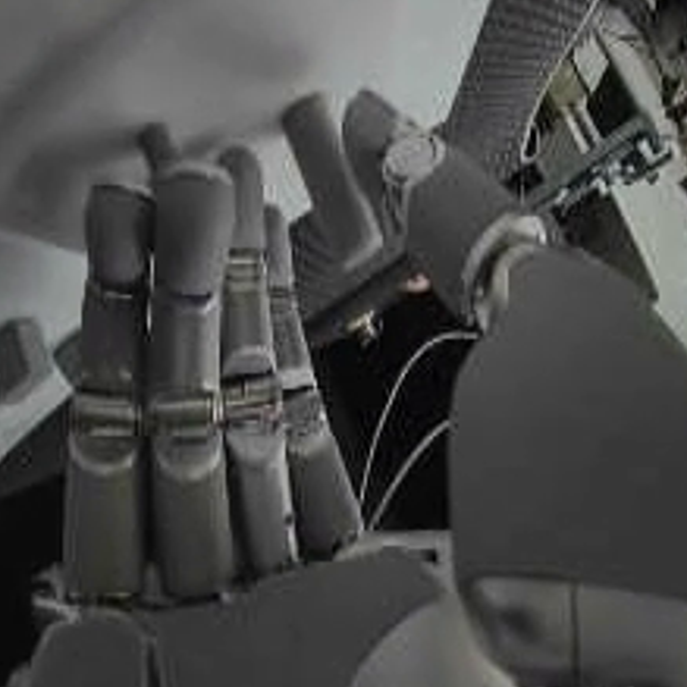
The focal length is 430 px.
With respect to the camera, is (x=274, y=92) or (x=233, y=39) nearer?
(x=233, y=39)

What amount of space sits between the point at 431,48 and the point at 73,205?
0.136m

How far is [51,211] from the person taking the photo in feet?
0.322

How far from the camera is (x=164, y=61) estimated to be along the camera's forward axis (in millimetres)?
83

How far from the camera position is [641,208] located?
2.578 metres

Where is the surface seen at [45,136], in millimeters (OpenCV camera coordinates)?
(-67, -36, 77)

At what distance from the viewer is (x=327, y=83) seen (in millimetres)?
131

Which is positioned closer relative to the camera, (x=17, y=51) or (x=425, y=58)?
(x=17, y=51)

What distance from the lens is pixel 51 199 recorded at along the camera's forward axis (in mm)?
94

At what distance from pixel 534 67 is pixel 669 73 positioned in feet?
9.784

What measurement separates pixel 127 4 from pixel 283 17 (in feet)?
0.135

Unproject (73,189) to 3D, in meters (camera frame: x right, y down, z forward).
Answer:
(-0.072, -0.031, 0.097)

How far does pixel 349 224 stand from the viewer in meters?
0.132

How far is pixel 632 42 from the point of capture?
2.150 m

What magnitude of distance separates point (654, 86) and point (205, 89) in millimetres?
3233

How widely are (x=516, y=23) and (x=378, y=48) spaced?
10.0 centimetres

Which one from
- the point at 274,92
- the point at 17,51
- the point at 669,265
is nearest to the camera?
the point at 17,51

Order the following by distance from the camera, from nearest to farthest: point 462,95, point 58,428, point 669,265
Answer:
point 462,95 → point 58,428 → point 669,265

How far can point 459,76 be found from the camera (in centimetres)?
18.9

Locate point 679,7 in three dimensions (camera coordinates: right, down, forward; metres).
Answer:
(1.908, -1.522, 1.626)

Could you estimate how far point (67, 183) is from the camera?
9.3cm

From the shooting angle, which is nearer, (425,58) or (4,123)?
(4,123)

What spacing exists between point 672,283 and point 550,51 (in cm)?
348.1
